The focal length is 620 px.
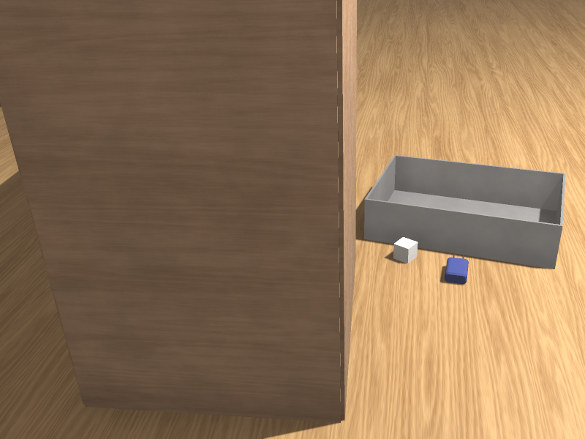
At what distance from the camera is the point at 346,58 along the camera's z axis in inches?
20.42

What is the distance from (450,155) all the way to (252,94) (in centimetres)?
81.9

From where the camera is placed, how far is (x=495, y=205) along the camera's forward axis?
101.3 centimetres

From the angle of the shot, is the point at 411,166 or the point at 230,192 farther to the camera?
the point at 411,166

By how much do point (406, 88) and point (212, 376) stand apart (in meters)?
1.187

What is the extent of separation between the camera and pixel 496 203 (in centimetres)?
101.9

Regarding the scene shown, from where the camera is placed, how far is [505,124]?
135.7cm

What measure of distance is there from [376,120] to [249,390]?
92.3 cm

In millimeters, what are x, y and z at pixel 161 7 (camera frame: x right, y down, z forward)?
(-95, -154, 449)

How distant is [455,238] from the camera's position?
88.3 cm

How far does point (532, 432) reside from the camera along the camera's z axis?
0.600 meters

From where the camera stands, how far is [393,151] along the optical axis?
124.8 centimetres

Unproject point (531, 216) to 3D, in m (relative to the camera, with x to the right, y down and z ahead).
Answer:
(0.376, -0.004, 0.975)

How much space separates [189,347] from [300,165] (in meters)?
0.224

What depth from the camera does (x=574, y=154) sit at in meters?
1.195
